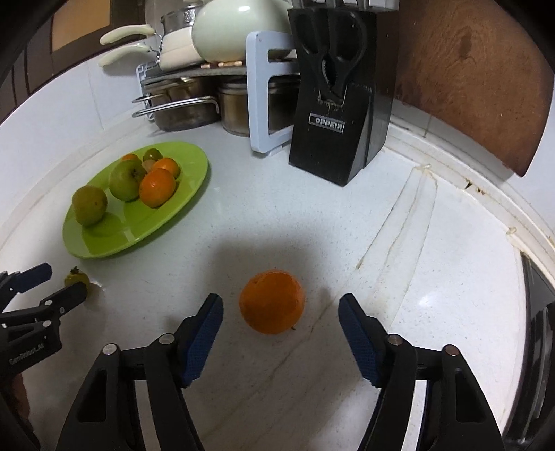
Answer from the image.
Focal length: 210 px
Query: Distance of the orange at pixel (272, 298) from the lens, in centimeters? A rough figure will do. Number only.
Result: 11
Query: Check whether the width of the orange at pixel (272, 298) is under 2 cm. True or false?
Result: False
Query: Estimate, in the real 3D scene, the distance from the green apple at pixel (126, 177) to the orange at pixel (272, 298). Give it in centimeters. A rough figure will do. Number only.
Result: 21
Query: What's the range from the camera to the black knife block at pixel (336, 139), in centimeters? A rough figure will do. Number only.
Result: 20
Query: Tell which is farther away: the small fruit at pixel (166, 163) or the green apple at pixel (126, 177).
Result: small fruit
